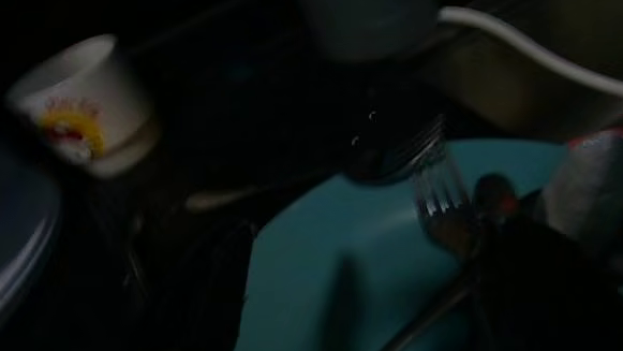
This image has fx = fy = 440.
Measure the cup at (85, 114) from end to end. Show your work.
Actual span ~ 10.0 cm
Edges: (53, 57), (120, 173)
Span in the image = sqrt((120 - 53)**2 + (173 - 57)**2) = 134 px
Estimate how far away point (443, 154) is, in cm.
20.7
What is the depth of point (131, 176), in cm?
32.2
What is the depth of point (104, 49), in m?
0.326
